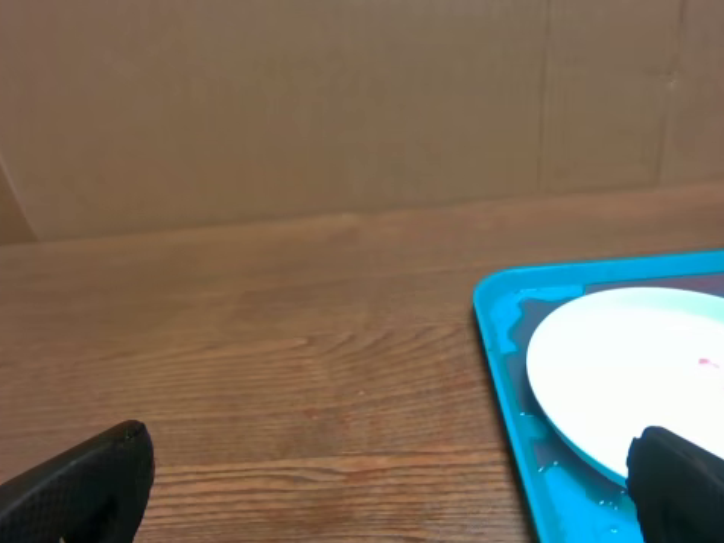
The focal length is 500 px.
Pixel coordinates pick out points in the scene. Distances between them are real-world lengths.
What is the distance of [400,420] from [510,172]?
385 millimetres

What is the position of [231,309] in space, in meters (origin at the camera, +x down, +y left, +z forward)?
(0.035, 0.118, 0.460)

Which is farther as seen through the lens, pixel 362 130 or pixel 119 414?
pixel 362 130

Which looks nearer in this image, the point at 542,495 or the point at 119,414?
the point at 542,495

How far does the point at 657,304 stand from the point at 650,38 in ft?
1.093

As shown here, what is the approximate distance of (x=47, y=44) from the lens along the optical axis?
560 millimetres

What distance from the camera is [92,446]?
8.2 cm

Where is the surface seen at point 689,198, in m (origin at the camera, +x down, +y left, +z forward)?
(-0.083, -0.370, 0.531)

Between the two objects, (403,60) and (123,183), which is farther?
(123,183)

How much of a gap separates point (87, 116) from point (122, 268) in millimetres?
190

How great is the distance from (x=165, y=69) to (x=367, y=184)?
0.260 m

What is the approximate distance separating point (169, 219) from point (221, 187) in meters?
0.086

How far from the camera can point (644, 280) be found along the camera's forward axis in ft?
1.346

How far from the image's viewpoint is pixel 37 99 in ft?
1.939

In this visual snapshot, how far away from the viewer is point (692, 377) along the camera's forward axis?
301 millimetres

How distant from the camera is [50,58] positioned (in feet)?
1.860

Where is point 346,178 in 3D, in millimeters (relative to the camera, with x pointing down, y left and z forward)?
(-114, 19, 613)

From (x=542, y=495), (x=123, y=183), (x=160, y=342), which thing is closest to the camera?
(x=542, y=495)

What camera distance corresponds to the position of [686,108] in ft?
1.782

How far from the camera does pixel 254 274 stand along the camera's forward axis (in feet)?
1.680

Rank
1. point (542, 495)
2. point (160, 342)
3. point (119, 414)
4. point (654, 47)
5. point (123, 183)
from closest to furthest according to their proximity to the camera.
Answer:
point (542, 495)
point (119, 414)
point (160, 342)
point (654, 47)
point (123, 183)

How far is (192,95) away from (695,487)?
0.607m

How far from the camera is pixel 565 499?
0.819 feet
